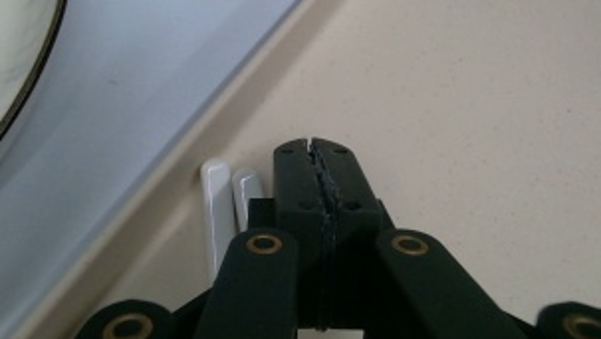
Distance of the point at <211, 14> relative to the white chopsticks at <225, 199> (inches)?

Just about 2.5 inches.

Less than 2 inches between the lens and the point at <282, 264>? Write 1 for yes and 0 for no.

0

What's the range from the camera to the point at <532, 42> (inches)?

About 5.9 inches.

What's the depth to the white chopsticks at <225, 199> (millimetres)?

Around 113 millimetres.

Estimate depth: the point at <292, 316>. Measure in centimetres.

Maybe 5.5 centimetres.

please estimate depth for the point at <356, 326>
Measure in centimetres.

The depth is 8.1 centimetres.

